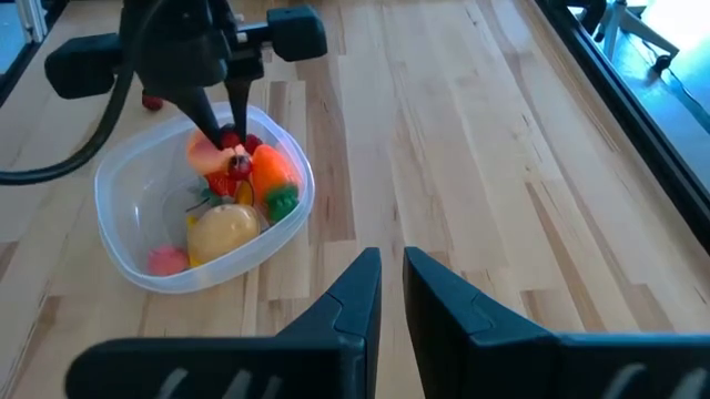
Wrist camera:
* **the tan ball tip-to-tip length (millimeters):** 59
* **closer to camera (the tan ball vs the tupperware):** tan ball
